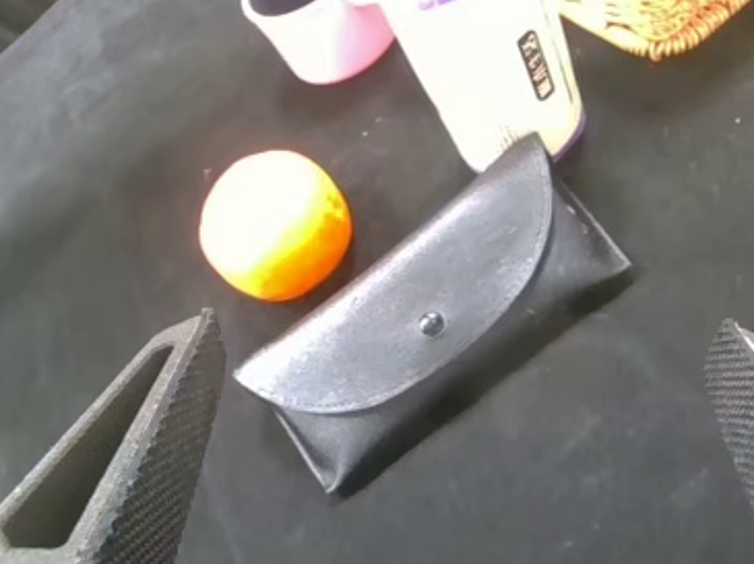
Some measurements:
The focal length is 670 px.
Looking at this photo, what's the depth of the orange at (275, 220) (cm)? 32.0 centimeters
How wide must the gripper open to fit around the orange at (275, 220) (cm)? 7.1 centimeters
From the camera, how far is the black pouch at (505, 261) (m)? 0.274 meters
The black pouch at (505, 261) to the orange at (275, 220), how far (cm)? 11.6 centimeters
